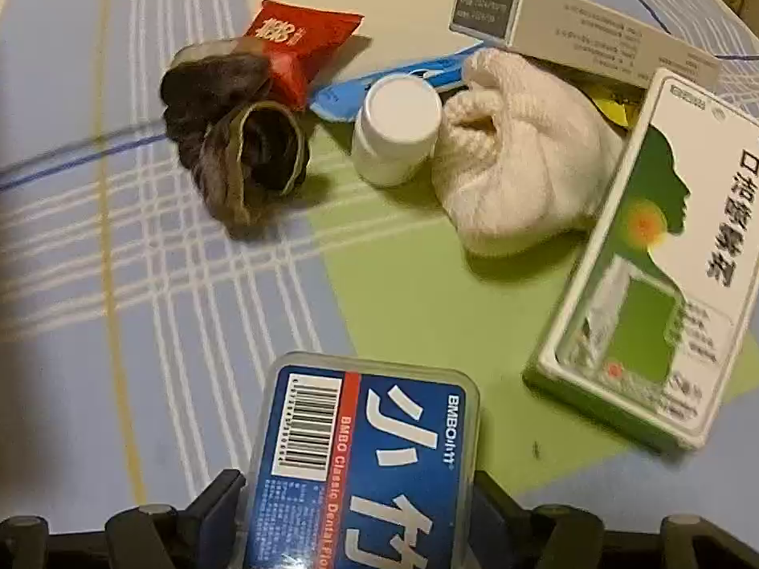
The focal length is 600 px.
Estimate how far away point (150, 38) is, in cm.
25.4
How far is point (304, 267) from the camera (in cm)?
20.4
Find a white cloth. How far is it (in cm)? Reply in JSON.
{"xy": [524, 158], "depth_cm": 16.7}
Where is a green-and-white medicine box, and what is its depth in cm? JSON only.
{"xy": [669, 262], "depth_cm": 15.8}
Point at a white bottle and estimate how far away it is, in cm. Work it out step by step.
Position in the image: (397, 130)
Endpoints: (354, 123), (436, 141)
Size in the image = √((436 − 354)² + (141 − 123)²) = 84 px
Actual size ≈ 2.6 cm
Distance = focal length × actual size / size in the image = 600 × 2.6 / 84 = 18.6 cm
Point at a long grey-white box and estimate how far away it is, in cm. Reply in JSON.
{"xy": [573, 26], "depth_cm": 18.0}
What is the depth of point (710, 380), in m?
0.15
